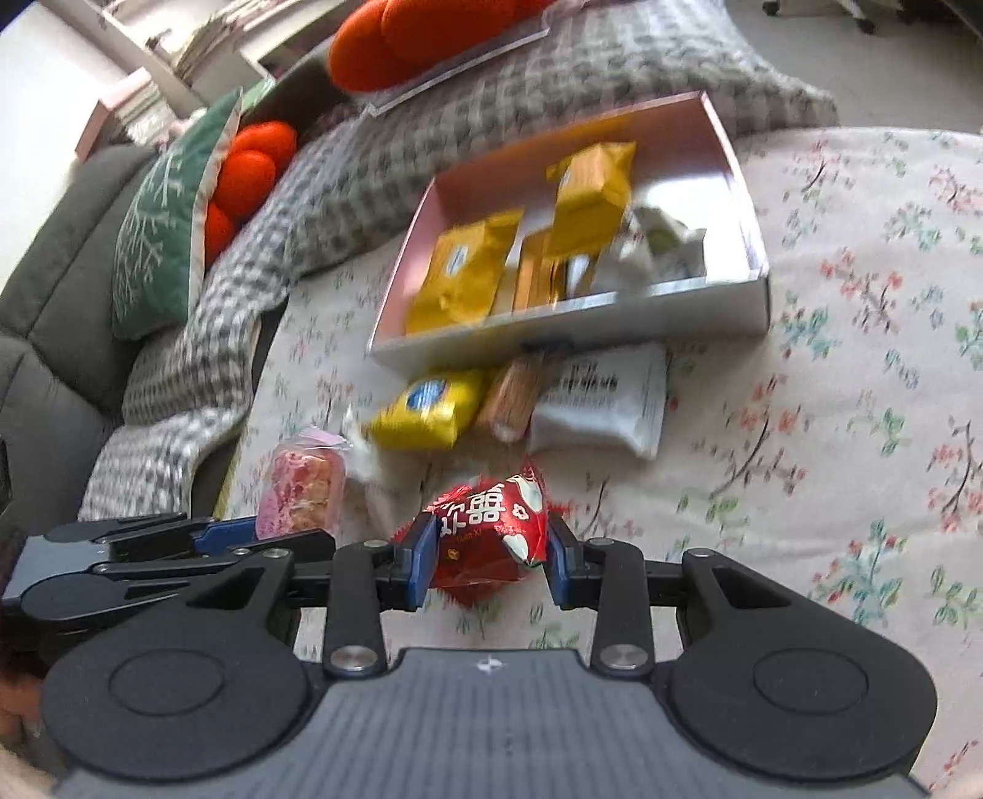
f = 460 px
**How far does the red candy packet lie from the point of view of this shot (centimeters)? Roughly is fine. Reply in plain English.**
I'd say 12 cm.

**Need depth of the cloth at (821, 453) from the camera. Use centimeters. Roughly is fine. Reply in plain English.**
Close to 17 cm.

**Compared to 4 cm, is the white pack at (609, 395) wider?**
yes

